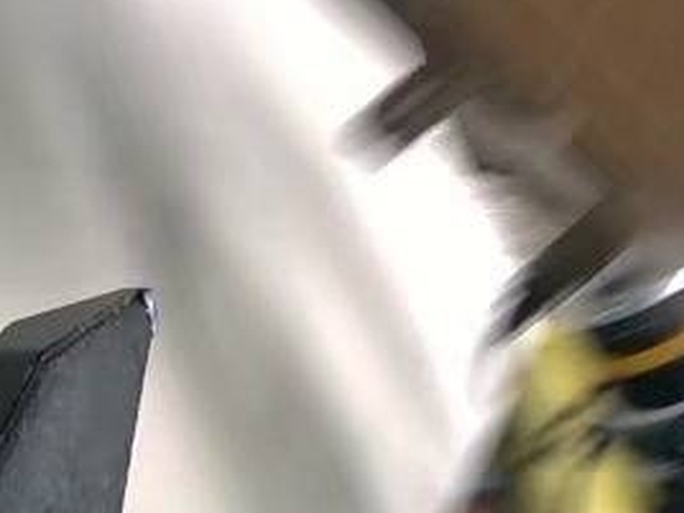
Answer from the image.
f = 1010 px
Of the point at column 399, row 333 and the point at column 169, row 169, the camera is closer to the point at column 169, row 169.
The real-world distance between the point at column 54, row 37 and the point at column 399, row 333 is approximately 185 millimeters.
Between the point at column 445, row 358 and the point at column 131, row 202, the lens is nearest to the point at column 131, row 202.
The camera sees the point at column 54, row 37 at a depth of 298 millimeters.
